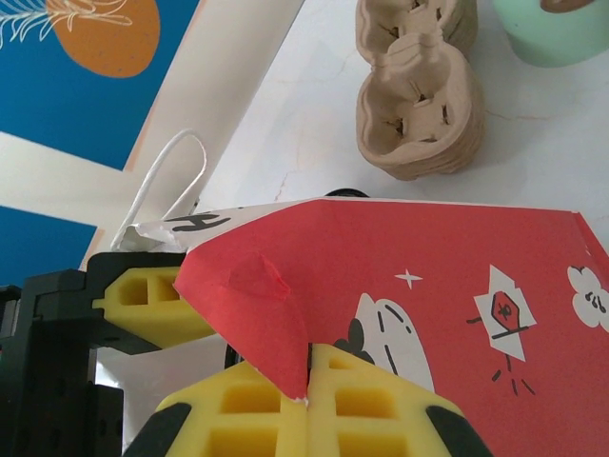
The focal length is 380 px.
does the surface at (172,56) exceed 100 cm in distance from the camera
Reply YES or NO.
NO
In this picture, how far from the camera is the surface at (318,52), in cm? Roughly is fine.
58 cm
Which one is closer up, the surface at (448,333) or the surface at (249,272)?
the surface at (249,272)
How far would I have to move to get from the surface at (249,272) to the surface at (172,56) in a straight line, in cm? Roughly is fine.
67 cm
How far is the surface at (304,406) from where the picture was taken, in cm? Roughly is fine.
6 cm
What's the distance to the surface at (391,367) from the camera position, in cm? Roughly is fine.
12 cm
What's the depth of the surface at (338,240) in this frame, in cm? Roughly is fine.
13 cm
